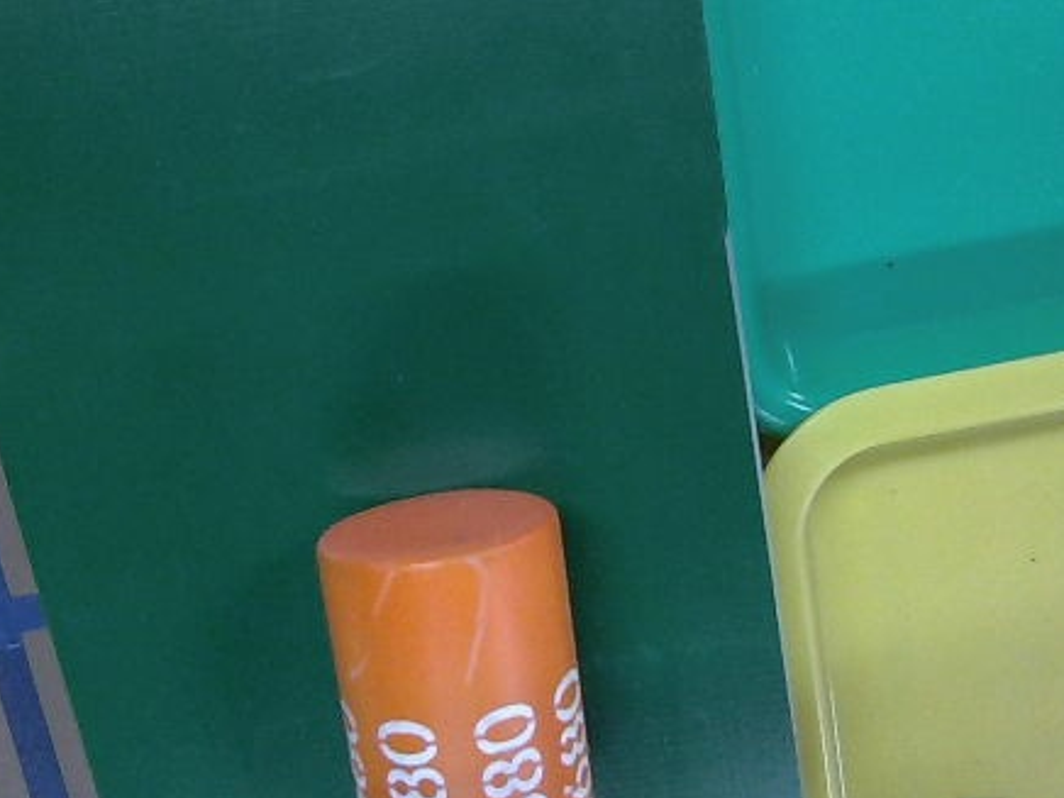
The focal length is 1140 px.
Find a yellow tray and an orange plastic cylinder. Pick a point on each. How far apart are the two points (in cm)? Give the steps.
Yellow tray: pixel (1031, 555), depth: about 31.8 cm
Orange plastic cylinder: pixel (445, 584), depth: about 18.8 cm
Difference in the image plane: about 15.7 cm
Depth difference = 31.8 - 18.8 = 13.0 cm
Straight-line distance = sqrt(difference in the image plane^2 + depth difference^2) = sqrt(15.7^2 + 13.0^2) = 20.4 cm
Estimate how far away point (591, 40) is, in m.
0.214
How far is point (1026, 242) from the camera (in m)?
0.299
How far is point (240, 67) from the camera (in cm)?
21.1
